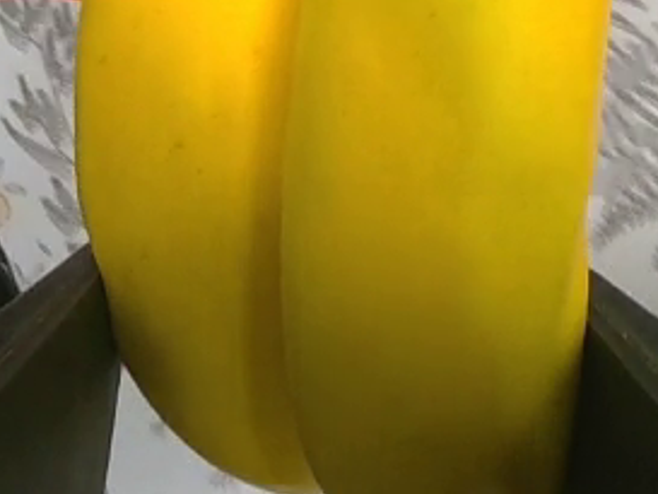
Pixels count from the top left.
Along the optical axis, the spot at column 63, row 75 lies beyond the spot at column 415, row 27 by 20.5 centimeters.
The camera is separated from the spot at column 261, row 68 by 9.8 centimeters.
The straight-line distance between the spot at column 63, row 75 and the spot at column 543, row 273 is 22.6 centimeters.
